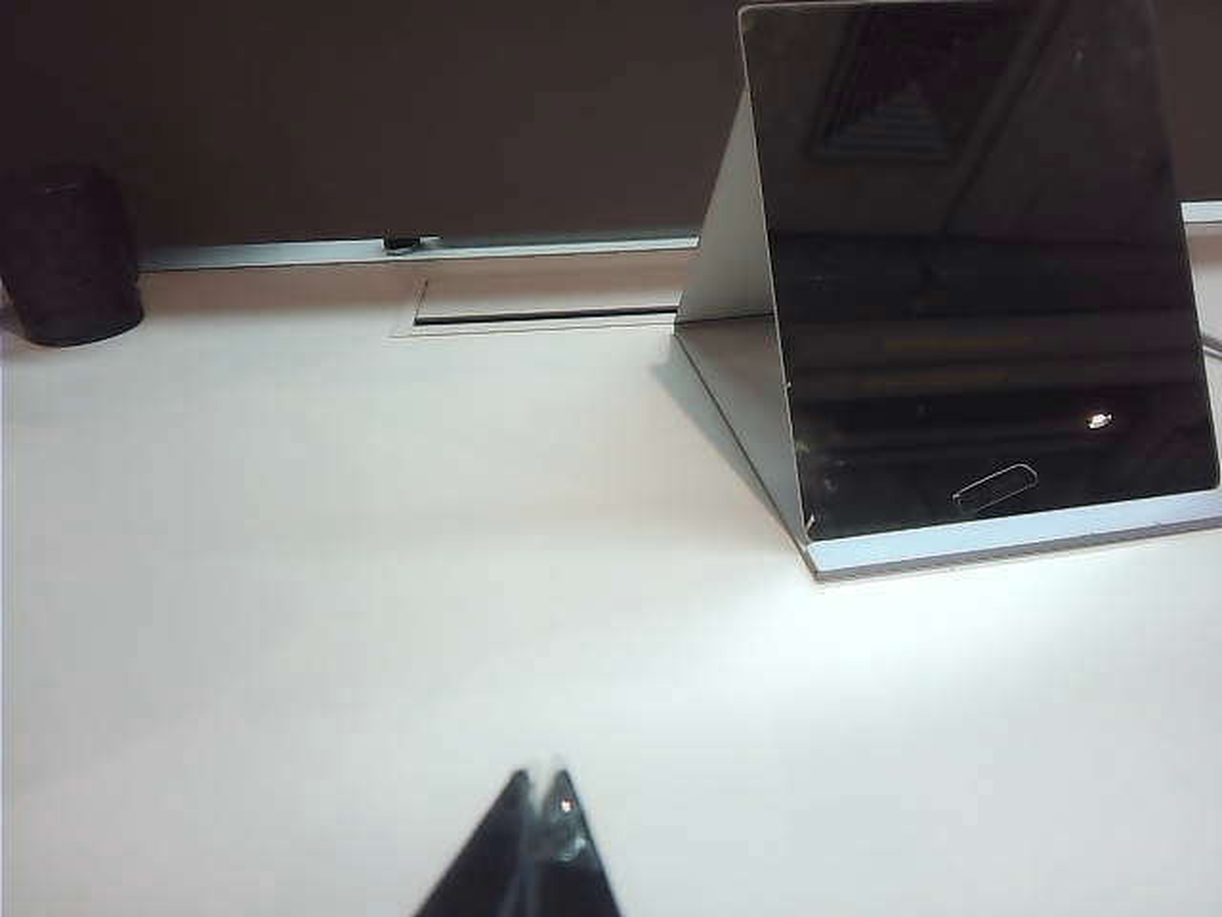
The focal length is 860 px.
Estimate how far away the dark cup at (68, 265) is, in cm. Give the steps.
Real size ≈ 10.8 cm
Edges: (54, 167), (80, 345)
Size in pixels = sqrt((80 - 54)^2 + (345 - 167)^2) = 180 px
Distance from the camera = focal length * real size / size in pixels = 860 * 10.8 / 180 = 51.6 cm
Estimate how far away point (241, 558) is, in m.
0.355
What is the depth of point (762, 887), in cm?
23.1
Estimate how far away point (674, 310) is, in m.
0.585
